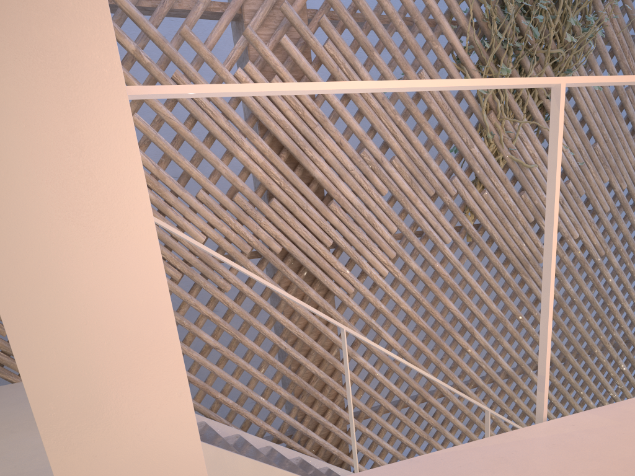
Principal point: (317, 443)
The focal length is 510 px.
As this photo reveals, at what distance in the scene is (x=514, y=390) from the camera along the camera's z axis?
9.32 ft

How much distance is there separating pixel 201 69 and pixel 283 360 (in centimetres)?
207

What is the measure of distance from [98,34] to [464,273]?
218 centimetres

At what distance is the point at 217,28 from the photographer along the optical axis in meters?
1.69

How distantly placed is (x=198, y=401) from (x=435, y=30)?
1.76 meters

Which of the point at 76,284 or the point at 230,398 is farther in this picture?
the point at 230,398

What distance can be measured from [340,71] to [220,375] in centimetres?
119

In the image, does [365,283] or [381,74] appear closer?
[381,74]

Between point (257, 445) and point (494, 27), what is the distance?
1.93 m

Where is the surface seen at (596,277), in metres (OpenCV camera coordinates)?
(1.52, -0.90, 2.78)

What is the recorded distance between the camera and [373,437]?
7.84 ft

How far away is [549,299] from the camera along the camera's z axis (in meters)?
0.79

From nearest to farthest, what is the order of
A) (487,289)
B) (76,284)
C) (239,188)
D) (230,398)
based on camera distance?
(76,284) < (239,188) < (487,289) < (230,398)

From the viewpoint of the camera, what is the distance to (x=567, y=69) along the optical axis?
2267 millimetres

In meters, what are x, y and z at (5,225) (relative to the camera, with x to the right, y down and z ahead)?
(-0.27, -0.19, 0.44)

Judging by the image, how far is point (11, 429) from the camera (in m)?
1.16

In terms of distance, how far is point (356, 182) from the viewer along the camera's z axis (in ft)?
6.57

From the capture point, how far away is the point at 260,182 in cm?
191

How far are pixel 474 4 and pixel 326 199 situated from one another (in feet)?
3.15

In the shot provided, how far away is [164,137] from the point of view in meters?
3.01

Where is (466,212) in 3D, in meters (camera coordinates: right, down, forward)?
(0.68, -1.05, 2.32)

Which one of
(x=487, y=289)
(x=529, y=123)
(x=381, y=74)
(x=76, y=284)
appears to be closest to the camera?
(x=76, y=284)
